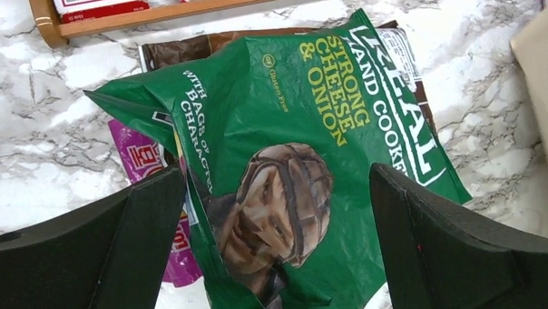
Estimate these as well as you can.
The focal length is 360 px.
After trading the spots of the purple packet near (144, 164) and the dark green packet near (308, 158), which way would the dark green packet near (308, 158) have moved in the picture, right or left?
=> left
Moving from the dark green packet near (308, 158) to the purple packet near (144, 164), does the horizontal pixel coordinate increase?
=> no
